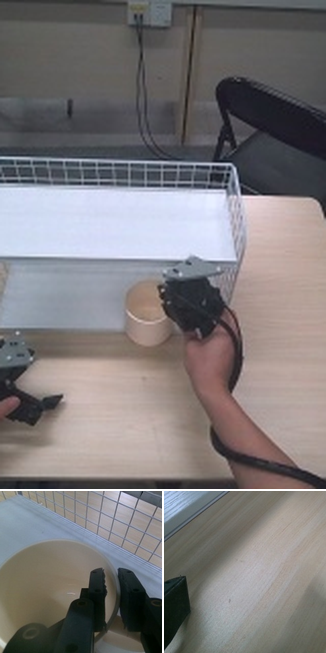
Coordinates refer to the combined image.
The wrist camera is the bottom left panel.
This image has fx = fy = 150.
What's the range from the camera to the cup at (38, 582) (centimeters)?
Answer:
~17.2 centimetres
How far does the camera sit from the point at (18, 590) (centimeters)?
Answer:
~14.5 centimetres
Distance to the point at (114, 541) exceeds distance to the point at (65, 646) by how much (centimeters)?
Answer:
~21.7 centimetres
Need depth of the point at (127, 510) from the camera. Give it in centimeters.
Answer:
~33.7 centimetres
